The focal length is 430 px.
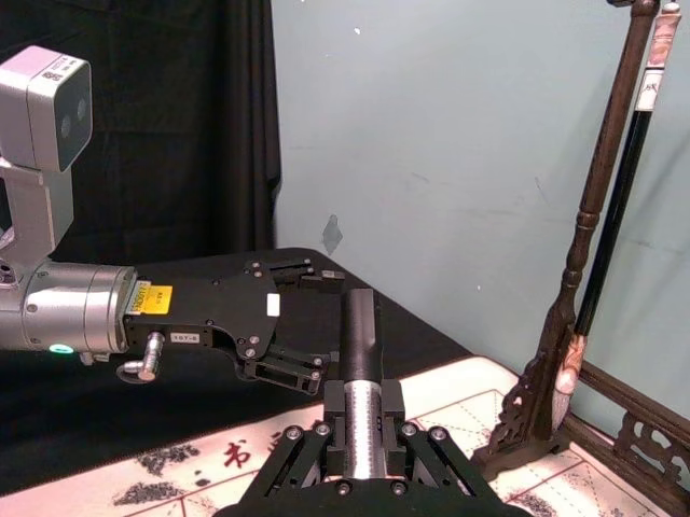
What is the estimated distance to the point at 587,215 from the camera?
267 mm

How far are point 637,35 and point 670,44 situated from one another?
2.6cm

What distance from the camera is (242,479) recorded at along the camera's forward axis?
310mm

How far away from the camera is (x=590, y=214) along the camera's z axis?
266 mm

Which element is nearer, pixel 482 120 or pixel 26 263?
pixel 26 263

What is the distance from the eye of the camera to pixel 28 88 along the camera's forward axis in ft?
0.545

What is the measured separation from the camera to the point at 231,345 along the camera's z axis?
279 millimetres

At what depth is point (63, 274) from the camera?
0.857 feet

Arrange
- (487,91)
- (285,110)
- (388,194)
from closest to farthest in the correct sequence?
1. (487,91)
2. (388,194)
3. (285,110)

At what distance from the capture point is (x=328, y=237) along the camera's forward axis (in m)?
0.782

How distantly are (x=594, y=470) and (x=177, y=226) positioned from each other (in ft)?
2.636

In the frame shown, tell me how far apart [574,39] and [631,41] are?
0.157m

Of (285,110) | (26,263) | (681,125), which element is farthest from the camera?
(285,110)

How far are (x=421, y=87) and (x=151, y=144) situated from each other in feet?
1.758

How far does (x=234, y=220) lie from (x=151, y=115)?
9.91 inches

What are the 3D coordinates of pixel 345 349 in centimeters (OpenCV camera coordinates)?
(0.1, 3.6, 16.7)

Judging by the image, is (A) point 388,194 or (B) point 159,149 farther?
(B) point 159,149

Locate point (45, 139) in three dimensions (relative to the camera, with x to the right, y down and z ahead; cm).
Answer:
(-12.6, -5.1, 17.9)

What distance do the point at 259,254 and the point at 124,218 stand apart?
0.273 meters

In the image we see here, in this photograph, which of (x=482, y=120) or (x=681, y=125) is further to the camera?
(x=482, y=120)

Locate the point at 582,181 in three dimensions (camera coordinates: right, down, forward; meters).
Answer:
(0.214, -0.069, 0.376)

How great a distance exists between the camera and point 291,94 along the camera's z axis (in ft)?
2.701

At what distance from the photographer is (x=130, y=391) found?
0.388 meters
